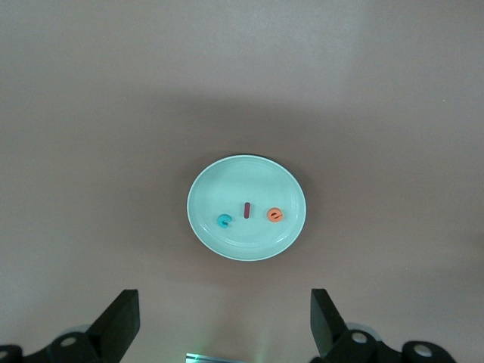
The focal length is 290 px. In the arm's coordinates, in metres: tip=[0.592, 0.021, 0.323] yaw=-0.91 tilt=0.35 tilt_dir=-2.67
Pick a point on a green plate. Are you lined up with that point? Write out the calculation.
Green plate: pixel (228, 190)
Where the gripper would land: (250, 137)
Offset right in the image ≈ -0.040 m
Offset up in the image ≈ -0.088 m
Image right, in the arm's axes = (cos(yaw), sin(yaw)) = (cos(-0.91), sin(-0.91)) = (0.614, -0.790)
Image up, in the arm's axes = (-sin(yaw), cos(yaw)) = (0.790, 0.614)
Move = offset right × image right + offset up × image up = -0.040 × (0.614, -0.790) + (-0.088) × (0.790, 0.614) = (-0.094, -0.022) m
Target = tip + move = (0.592, 0.021) + (-0.094, -0.022) = (0.498, -0.001) m
Distance to move = √((-0.094)² + (-0.022)²) = 0.097 m
Lined up (within 0.02 m)? 0.097 ≥ 0.02, so no
